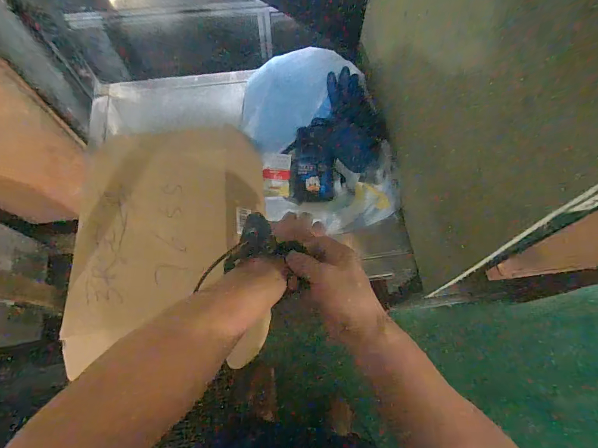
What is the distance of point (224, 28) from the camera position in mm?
824

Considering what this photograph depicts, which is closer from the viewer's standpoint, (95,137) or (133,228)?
(133,228)

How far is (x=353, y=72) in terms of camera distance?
2.324 ft

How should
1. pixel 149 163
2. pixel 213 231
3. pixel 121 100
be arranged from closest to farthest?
pixel 213 231 → pixel 149 163 → pixel 121 100

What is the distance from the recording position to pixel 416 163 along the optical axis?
2.141ft

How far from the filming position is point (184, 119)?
0.822 meters

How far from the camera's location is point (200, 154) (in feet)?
2.108

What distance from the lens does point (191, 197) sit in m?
0.602

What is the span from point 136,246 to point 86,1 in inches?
21.85

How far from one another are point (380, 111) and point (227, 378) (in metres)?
0.587

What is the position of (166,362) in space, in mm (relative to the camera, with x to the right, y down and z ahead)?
(-124, 130, 315)

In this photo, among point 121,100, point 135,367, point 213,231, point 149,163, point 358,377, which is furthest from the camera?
point 121,100

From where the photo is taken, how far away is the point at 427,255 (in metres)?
0.638

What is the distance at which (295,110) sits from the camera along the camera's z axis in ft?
2.293

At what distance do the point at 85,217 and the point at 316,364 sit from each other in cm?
48.3

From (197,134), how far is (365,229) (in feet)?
1.263

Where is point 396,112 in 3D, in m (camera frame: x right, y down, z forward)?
(0.198, -0.228, 0.689)

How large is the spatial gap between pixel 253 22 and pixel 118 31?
31.1cm

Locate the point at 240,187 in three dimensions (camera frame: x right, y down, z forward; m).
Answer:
(-0.107, -0.067, 0.619)

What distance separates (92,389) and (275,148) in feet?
1.710

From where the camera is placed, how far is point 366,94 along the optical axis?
71.2 centimetres

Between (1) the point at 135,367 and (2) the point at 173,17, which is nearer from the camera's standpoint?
(1) the point at 135,367

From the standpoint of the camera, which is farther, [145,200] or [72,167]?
[72,167]
